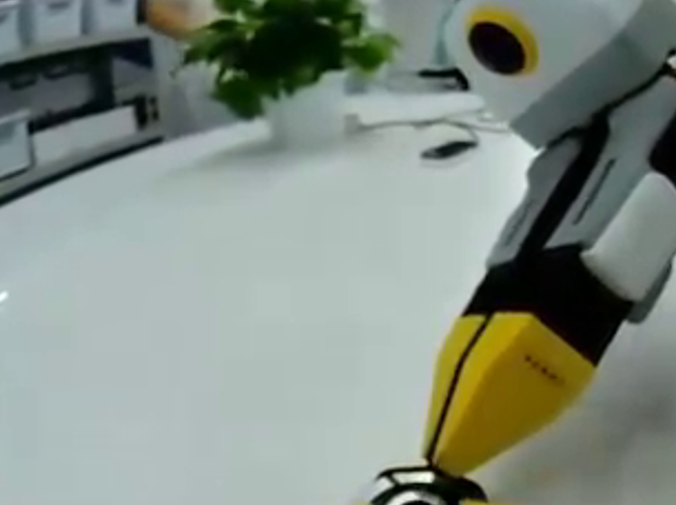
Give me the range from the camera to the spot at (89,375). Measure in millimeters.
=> 232 millimeters
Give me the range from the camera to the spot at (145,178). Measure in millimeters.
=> 746 millimeters
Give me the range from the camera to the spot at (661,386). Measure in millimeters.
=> 168 millimeters
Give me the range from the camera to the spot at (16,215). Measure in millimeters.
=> 680 millimeters
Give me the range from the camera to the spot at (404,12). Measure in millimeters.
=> 4834 millimeters
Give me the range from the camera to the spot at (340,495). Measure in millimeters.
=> 147 millimeters
